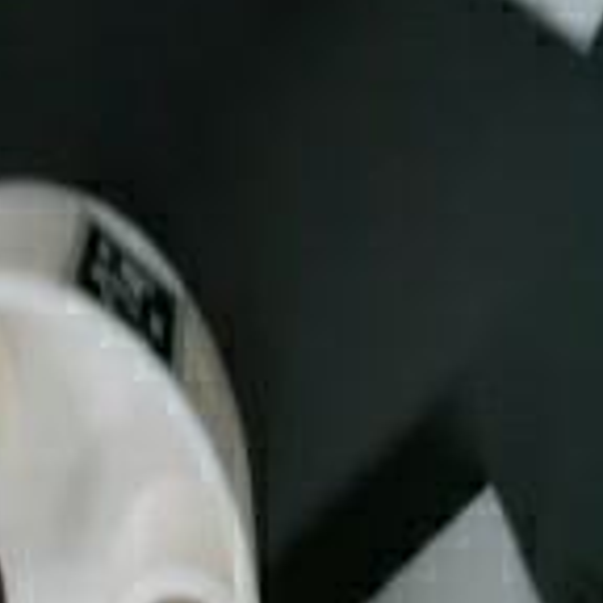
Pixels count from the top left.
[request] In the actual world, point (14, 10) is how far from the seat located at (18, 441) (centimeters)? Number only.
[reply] 5.2
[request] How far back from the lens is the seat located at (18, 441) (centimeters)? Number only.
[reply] 14.0
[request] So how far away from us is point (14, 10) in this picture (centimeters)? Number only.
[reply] 12.8
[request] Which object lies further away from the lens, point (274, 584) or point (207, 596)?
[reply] point (274, 584)
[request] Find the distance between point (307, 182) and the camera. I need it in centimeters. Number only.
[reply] 14.4
